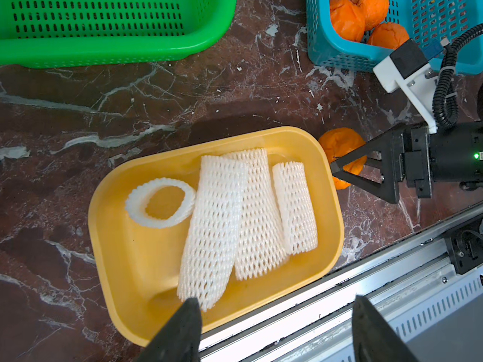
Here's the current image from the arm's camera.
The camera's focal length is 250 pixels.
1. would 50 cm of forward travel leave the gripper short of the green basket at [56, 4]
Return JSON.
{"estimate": false}
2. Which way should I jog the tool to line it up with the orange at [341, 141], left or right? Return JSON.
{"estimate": "right"}
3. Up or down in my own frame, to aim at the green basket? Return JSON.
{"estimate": "up"}
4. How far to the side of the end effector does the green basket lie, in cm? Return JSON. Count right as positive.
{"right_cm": -24.1}
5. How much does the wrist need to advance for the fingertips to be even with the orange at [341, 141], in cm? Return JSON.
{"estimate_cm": 24.4}
